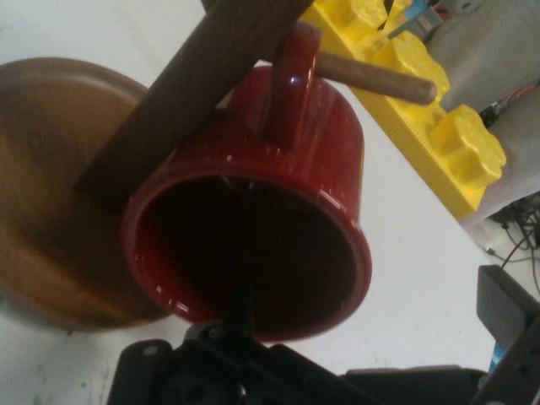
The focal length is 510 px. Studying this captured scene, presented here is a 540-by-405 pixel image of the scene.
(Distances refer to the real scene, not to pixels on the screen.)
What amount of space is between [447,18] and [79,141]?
0.855 m

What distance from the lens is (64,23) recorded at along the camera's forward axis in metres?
0.315

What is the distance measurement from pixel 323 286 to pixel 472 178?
0.634 m

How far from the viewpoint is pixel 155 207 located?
216mm

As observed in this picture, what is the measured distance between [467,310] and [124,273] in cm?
31.5

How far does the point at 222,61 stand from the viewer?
18.2 centimetres

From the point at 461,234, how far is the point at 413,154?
1.023ft

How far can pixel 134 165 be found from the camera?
23.1 cm

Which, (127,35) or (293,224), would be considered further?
(127,35)

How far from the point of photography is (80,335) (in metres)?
0.235

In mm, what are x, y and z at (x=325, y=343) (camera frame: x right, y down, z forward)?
(35, 90, 326)

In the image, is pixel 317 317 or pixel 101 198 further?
pixel 101 198

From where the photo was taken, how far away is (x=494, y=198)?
0.985 metres

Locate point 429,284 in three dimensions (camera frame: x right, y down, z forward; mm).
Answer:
(132, 69, 427)

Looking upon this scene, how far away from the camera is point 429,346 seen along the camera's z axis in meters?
0.389

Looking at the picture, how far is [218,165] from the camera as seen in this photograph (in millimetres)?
175

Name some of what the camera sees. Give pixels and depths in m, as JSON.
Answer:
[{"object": "peg", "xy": [371, 76], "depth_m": 0.191}]

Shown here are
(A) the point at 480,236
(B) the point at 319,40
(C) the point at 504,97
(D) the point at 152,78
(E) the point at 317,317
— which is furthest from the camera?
(A) the point at 480,236
